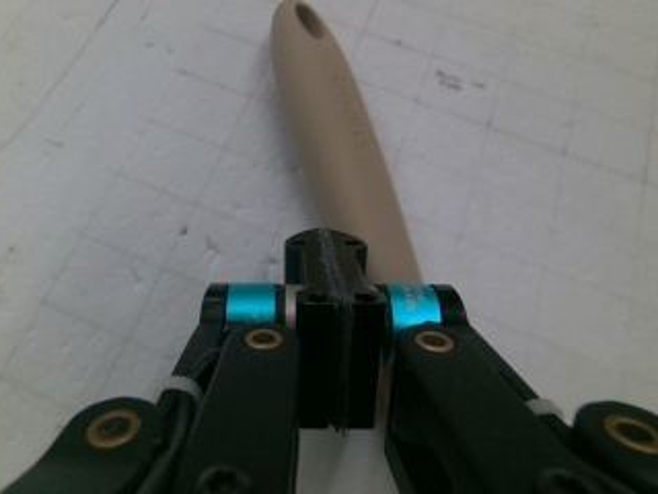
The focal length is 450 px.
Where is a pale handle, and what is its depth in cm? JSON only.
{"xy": [317, 91], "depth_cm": 10.0}
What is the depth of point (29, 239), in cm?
11.9
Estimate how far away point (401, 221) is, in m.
0.10
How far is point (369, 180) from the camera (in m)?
0.10
